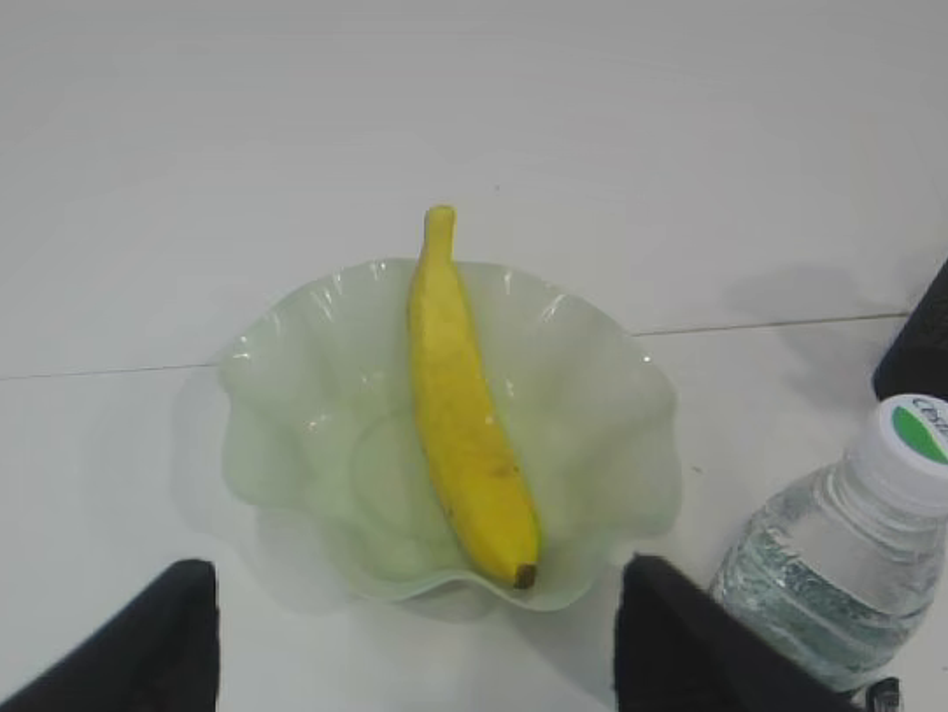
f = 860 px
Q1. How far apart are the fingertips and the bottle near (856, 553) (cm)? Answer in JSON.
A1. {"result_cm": 19.1}

